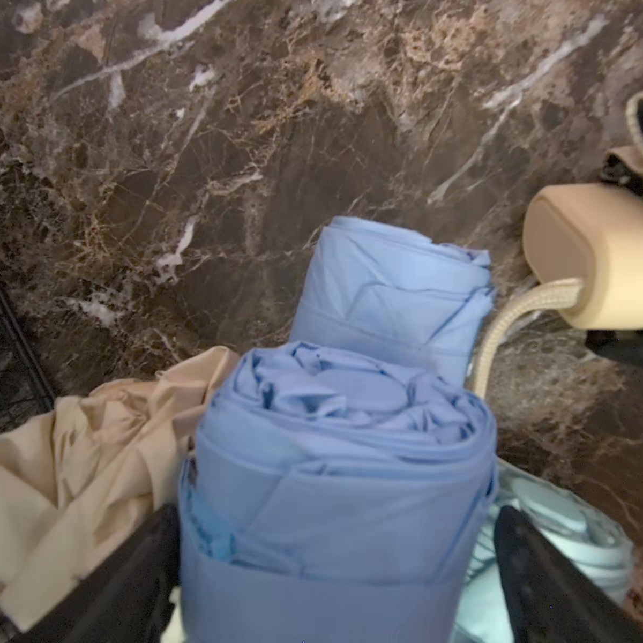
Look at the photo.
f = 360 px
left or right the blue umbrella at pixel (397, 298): Right.
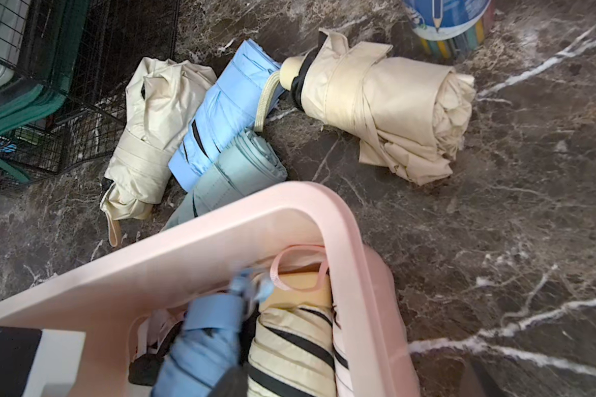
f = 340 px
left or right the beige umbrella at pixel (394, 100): Right.
